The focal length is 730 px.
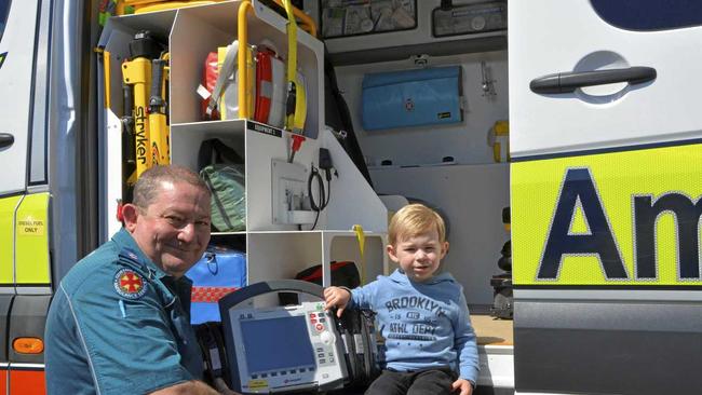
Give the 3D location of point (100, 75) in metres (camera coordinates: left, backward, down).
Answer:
(0.96, -2.79, -0.47)

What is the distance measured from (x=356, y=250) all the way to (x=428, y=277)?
1.28 metres

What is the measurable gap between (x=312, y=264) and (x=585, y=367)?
176 centimetres

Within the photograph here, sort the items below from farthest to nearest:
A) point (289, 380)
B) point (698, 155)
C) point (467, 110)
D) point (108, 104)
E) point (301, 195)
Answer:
point (467, 110) → point (301, 195) → point (108, 104) → point (289, 380) → point (698, 155)

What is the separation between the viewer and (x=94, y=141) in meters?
2.78

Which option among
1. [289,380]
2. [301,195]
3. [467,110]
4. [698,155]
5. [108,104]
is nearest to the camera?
[698,155]

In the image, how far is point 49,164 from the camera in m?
2.49

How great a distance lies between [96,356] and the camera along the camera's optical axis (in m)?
1.59

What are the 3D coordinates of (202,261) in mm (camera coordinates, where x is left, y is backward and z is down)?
(583, -2850, 252)

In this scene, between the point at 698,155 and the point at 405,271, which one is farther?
the point at 405,271

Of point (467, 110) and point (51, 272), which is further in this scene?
point (467, 110)

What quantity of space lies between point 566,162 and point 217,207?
1.60 m

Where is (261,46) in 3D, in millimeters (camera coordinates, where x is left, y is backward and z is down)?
(389, -3166, -657)

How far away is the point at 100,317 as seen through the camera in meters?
1.61

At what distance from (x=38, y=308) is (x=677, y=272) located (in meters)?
1.96

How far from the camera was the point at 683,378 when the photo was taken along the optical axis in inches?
67.2

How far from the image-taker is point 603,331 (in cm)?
179

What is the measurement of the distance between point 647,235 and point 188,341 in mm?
1153

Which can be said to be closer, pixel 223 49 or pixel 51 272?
pixel 51 272

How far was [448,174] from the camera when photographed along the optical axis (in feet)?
12.6

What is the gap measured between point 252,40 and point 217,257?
1098 millimetres

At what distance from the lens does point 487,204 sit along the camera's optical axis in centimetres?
379

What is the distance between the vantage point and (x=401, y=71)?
4098 millimetres
